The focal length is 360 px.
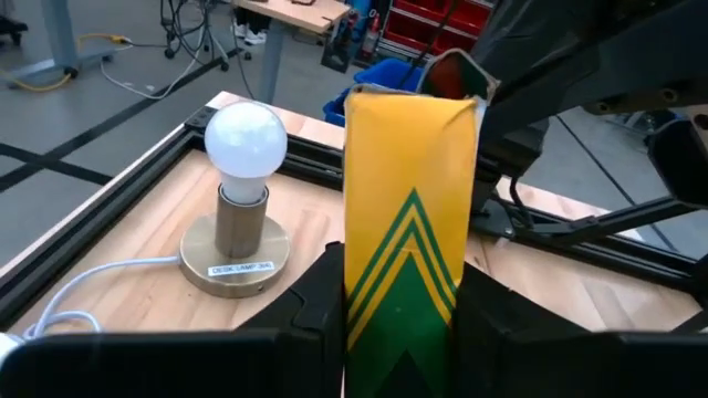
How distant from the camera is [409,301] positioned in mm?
76

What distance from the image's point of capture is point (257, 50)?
321.2cm

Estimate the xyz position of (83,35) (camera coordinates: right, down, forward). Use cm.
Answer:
(-189.5, -115.3, 245.4)

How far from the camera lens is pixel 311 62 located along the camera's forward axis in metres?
3.224

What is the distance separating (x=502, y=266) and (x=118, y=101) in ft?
7.581

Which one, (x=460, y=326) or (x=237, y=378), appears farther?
(x=460, y=326)

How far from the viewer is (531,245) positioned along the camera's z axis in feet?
1.595

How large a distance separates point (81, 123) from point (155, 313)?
2.011 metres

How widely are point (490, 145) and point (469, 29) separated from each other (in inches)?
142.99

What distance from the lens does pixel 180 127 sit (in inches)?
17.85

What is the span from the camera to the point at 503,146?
0.405 metres

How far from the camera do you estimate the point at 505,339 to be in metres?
0.059

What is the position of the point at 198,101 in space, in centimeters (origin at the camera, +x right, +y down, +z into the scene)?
(-101.9, -65.0, 229.2)

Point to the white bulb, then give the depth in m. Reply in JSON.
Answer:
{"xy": [246, 199], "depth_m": 0.280}

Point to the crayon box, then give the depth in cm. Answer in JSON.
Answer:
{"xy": [409, 188], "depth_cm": 7.3}

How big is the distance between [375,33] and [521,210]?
11.996ft

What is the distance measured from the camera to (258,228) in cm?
30.9

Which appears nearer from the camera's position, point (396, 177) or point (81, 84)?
point (396, 177)

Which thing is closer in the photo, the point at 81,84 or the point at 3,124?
the point at 3,124
